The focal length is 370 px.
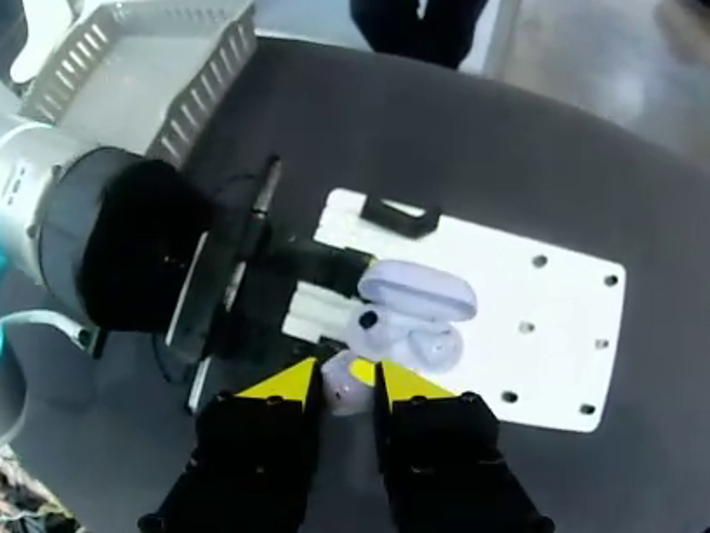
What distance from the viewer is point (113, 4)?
14.27 inches

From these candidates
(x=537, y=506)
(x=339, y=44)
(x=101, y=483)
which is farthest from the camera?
(x=339, y=44)

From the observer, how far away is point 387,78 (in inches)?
14.18

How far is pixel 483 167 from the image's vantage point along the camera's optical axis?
0.327 meters

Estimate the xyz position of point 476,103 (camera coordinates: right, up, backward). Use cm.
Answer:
(12.8, 17.0, -34.4)

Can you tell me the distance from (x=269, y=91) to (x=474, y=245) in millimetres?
274

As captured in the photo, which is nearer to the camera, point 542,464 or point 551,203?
point 542,464

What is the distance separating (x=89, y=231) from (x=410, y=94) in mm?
341

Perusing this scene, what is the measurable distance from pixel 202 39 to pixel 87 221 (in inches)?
17.69

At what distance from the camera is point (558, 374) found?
271 millimetres

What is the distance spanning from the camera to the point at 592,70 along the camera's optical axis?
3.664ft

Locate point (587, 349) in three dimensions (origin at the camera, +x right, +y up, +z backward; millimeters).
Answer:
(203, -78, -272)

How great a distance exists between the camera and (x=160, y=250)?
0.436 ft

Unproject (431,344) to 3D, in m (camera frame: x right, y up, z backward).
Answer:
(0.030, -0.031, -0.142)

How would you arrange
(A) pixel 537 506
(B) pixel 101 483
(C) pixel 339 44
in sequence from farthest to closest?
(C) pixel 339 44 > (B) pixel 101 483 > (A) pixel 537 506

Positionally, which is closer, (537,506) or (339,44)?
(537,506)

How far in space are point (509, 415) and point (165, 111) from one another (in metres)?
0.403

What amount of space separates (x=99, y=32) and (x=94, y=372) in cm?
51.3

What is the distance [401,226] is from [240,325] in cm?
16.8

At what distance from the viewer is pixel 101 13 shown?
0.373 meters

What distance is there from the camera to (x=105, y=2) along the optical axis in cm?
36.4

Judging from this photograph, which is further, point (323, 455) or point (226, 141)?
point (226, 141)

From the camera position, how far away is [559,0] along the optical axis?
122.0 centimetres
